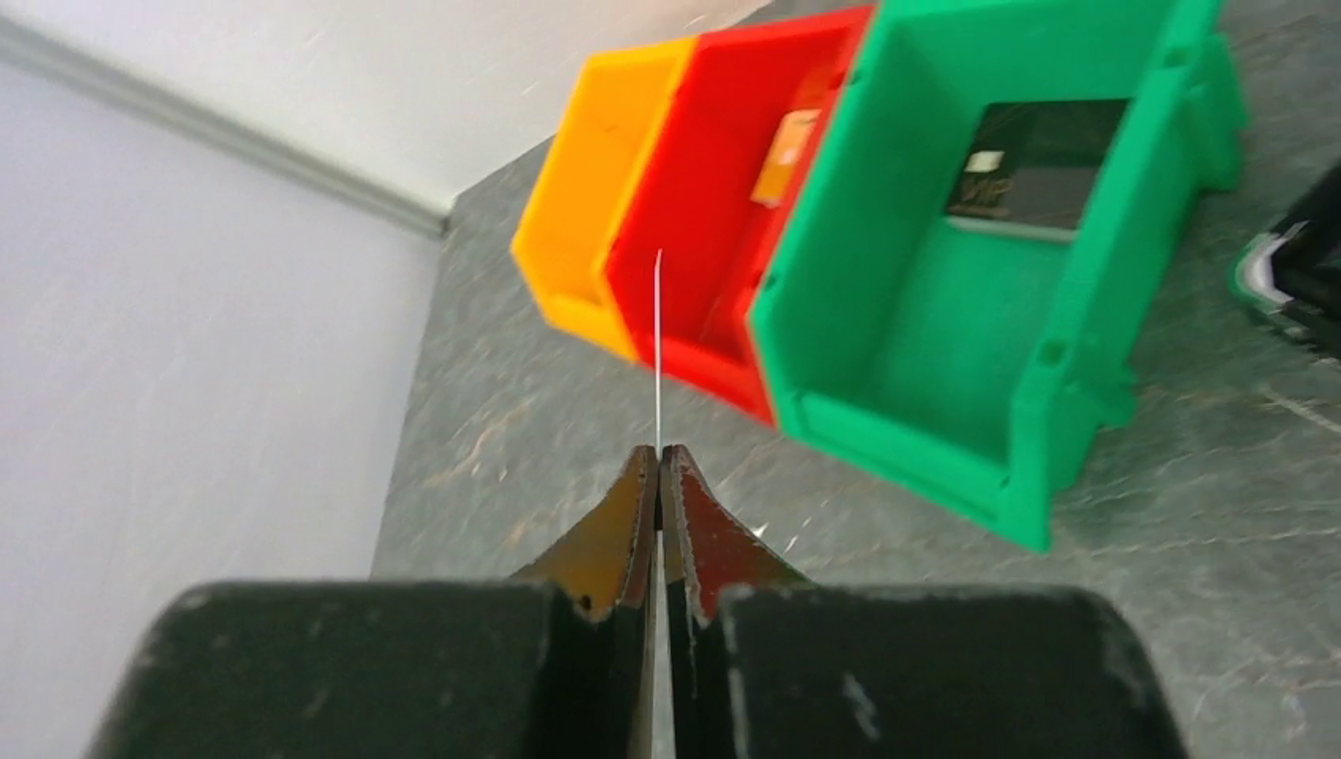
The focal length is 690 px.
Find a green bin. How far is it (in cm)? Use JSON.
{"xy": [943, 336], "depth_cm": 29.8}
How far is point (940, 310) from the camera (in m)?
0.303
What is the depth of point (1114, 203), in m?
0.190
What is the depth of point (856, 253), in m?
0.292
